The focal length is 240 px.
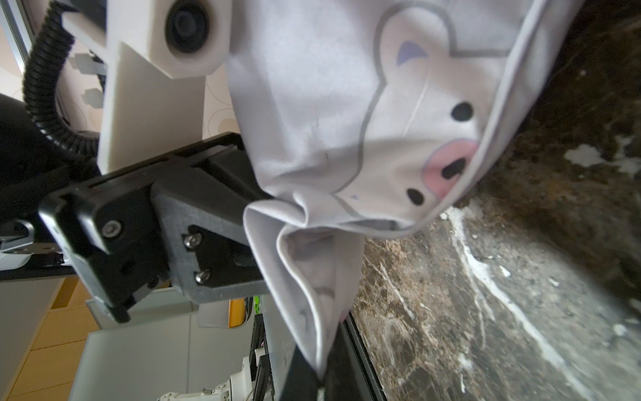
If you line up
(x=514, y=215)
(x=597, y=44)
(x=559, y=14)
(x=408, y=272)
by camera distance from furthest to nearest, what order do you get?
(x=408, y=272), (x=514, y=215), (x=597, y=44), (x=559, y=14)

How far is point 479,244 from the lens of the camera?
132mm

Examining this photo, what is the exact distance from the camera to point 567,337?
10.0 centimetres

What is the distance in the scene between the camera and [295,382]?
0.065 metres

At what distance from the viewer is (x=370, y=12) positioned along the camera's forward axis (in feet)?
0.217

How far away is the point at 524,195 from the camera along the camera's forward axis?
0.367 ft

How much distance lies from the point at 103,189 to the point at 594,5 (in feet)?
0.661

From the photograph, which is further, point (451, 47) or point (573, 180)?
point (573, 180)

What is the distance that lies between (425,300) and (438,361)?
35 millimetres

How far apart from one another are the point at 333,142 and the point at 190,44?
59mm

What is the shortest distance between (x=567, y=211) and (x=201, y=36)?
155 mm

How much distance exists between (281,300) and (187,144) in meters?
0.103

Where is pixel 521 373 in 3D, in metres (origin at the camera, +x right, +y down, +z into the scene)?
(0.096, 0.077, 0.116)

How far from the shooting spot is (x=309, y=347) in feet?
0.247

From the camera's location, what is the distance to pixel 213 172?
124mm

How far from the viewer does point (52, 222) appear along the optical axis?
0.092 m

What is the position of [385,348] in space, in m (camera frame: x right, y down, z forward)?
(0.056, 0.119, 0.210)

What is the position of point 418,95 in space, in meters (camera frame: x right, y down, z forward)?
(0.030, -0.030, 0.072)

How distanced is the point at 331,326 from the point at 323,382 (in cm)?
1.3

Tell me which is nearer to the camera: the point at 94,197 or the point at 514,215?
the point at 94,197

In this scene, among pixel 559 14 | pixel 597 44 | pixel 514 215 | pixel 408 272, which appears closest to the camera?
pixel 559 14

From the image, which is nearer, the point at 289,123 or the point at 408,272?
the point at 289,123

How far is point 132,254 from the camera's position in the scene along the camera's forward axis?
4.41 inches
